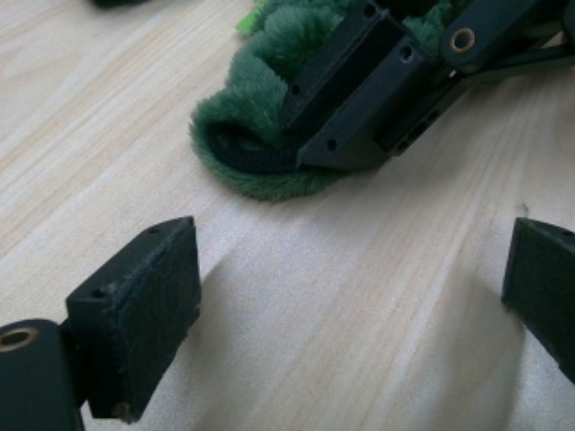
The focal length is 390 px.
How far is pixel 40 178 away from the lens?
12.7 cm

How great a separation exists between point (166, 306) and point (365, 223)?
0.199ft

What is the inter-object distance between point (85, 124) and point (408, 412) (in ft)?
0.433

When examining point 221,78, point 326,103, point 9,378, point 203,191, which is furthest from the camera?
point 221,78

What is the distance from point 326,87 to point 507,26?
0.040 m

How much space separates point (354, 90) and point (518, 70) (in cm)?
3.6

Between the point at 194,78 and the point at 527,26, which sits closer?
the point at 527,26

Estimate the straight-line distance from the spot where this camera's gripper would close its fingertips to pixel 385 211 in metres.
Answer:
0.014

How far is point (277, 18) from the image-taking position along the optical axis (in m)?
0.108

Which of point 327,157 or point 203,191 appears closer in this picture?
point 327,157

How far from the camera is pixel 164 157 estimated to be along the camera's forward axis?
0.128 metres

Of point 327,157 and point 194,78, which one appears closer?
point 327,157

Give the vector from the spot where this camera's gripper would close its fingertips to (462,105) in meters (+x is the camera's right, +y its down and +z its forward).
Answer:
(0.042, -0.046, 0.018)

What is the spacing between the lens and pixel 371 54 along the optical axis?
9.4 cm

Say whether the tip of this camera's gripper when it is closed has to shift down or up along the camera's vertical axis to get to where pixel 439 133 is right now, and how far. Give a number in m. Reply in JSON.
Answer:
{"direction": "up", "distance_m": 0.035}

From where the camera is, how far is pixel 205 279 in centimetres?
10.8

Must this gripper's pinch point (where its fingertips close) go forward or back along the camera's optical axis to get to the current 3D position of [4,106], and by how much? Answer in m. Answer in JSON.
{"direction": "forward", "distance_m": 0.030}

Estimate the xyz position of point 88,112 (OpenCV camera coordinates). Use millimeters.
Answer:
(-68, -35, 139)

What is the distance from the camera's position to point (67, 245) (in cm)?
11.5

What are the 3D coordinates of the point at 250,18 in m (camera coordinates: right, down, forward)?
(-0.014, -0.075, 0.150)

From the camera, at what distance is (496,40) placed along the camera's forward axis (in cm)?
7.5

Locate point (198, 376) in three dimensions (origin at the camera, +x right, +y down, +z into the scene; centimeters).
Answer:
(-2.1, 3.9, 9.6)

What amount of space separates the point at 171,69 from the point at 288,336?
0.106 meters

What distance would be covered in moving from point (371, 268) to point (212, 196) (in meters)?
0.052

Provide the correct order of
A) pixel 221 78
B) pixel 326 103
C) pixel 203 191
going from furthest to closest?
pixel 221 78
pixel 203 191
pixel 326 103

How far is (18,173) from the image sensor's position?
12.9 cm

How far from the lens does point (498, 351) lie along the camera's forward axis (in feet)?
0.304
